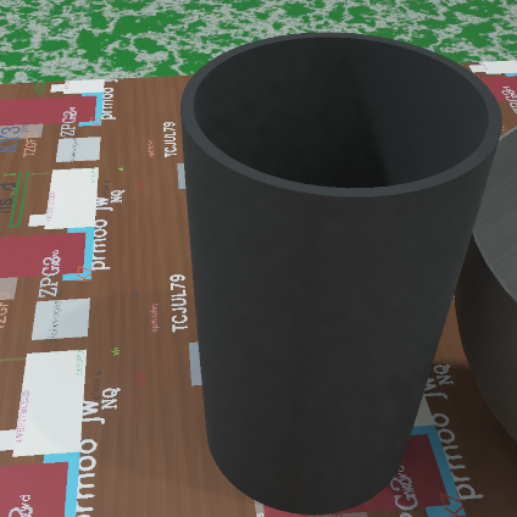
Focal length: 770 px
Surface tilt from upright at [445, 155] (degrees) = 1 deg
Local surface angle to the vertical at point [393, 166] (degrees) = 1 deg
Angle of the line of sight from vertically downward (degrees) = 49 deg
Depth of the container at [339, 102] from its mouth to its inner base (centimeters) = 16.9 centimetres
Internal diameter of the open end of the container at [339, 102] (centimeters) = 9.4 centimetres
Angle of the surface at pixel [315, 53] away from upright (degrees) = 1 deg
